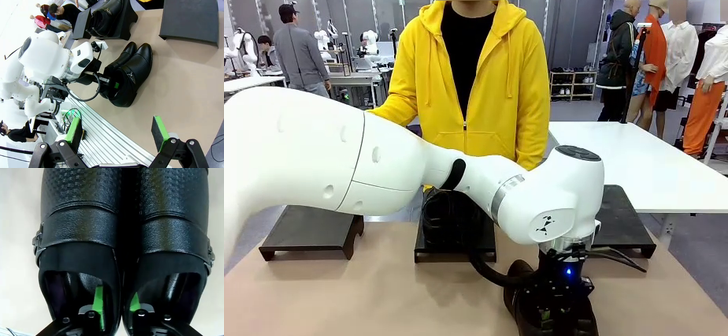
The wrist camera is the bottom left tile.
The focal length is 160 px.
<question>Work out how far the shoes at (86, 207) is from the camera's viewpoint.
A) 2.2cm B) 10.4cm C) 22.6cm D) 4.7cm</question>
<answer>B</answer>
<question>I need to know which is nearer the camera, point (217, 296) or point (107, 256).
A) point (107, 256) B) point (217, 296)</question>
<answer>A</answer>
<question>What depth does the camera see point (193, 248) at?
A) 5.2cm B) 9.8cm</question>
<answer>B</answer>
<question>quick check: point (33, 179) or point (203, 220) closer to cam?
A) point (203, 220) B) point (33, 179)</question>
<answer>A</answer>
<question>What is the depth value of point (69, 181)?
A) 5.3cm B) 10.9cm</question>
<answer>B</answer>
<question>How far off is point (170, 279) from whoever took this picture?
A) 7.3cm B) 12.8cm</question>
<answer>B</answer>
